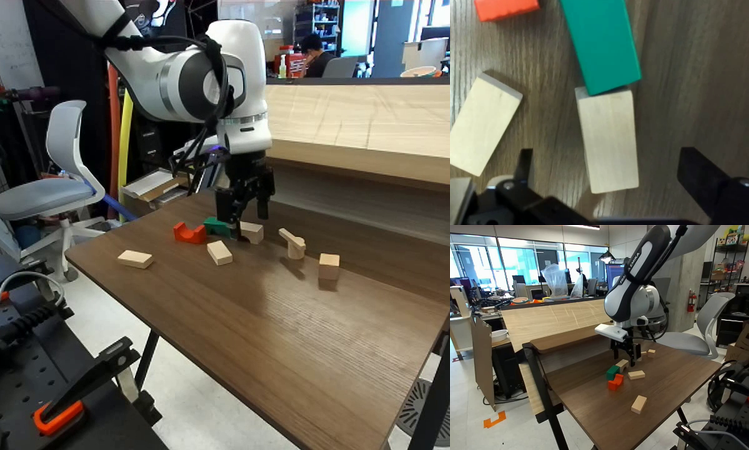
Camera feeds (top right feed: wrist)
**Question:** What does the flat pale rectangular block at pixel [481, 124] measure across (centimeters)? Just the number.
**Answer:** 2.9

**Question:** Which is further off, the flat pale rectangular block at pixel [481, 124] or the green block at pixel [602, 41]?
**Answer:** flat pale rectangular block

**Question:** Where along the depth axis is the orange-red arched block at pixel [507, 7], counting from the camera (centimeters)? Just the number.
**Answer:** 12.8

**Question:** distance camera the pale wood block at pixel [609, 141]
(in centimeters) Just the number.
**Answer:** 16.2

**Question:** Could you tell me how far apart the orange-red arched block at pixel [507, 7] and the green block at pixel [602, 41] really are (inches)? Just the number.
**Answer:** 1.9

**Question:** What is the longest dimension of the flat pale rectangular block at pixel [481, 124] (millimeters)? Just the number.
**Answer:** 62

